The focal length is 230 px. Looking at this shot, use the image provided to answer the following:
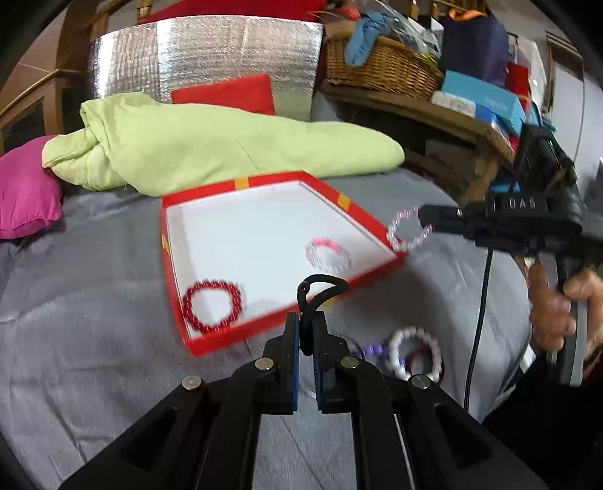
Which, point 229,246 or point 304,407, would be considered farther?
point 229,246

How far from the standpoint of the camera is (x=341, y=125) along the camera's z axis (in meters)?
0.533

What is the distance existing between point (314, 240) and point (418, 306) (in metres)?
0.153

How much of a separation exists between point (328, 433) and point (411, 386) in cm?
12.6

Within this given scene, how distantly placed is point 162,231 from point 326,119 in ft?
3.583

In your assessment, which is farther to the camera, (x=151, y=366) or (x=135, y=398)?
(x=151, y=366)

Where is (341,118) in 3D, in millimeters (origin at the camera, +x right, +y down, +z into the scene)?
(212, -740, 1045)

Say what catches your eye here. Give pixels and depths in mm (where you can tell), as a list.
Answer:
- white bead bracelet (412, 352)
- magenta pillow (26, 188)
- dark red bead bracelet (212, 307)
- light green quilt (211, 145): 367 mm
- red cushion (226, 94): 708 mm
- wicker basket (380, 64)

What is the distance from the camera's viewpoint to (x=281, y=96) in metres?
0.841

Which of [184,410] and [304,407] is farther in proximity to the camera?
[304,407]

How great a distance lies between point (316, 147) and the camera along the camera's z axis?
45.4 cm

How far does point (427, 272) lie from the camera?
28.3 cm

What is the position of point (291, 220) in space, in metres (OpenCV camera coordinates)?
(-0.014, -0.055, 0.330)

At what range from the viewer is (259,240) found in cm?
29.1

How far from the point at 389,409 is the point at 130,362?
21.2 cm

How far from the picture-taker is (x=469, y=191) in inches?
24.31

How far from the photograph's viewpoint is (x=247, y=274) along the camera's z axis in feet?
0.805

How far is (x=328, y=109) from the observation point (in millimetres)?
1015
